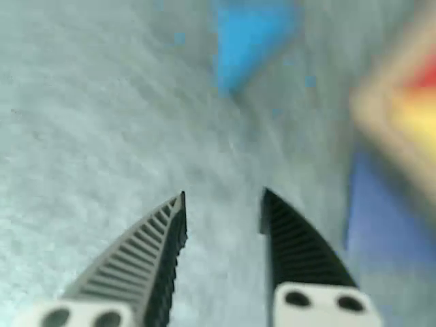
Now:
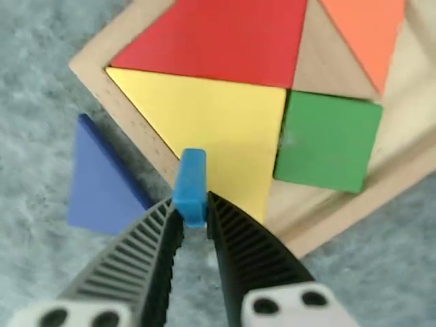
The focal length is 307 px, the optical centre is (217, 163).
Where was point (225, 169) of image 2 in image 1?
out of view
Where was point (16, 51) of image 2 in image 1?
[286, 103]
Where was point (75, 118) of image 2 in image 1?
[341, 150]
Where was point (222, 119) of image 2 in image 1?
out of view
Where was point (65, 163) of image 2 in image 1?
[331, 190]
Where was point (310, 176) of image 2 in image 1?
out of view
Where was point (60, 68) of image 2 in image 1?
[327, 110]
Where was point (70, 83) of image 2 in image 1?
[336, 121]
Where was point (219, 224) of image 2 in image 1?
on the gripper
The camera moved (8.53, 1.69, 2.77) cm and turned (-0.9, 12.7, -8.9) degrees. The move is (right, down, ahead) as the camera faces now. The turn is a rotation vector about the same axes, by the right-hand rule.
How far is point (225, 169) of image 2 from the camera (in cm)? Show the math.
Match in image 1: out of view, so can't triangulate
Estimated depth: about 12.6 cm
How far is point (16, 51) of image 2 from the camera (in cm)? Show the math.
Match in image 1: (286, 103)
Lens distortion: small
Without the rotation = (286, 103) rotated by (0.9, -12.7, 8.9) degrees = (226, 106)
Parallax in x = 226 - 16 = 210 px
Pixels from centre = 226 - 217 = 9 px
Depth = (focal length * move right - pixels from centre * move ahead) / parallax = (307 * 8.53 - 9 * 2.77) / 210 = (2618.71 - 24.93) / 210 = 2593.78 / 210 = 12.4 cm
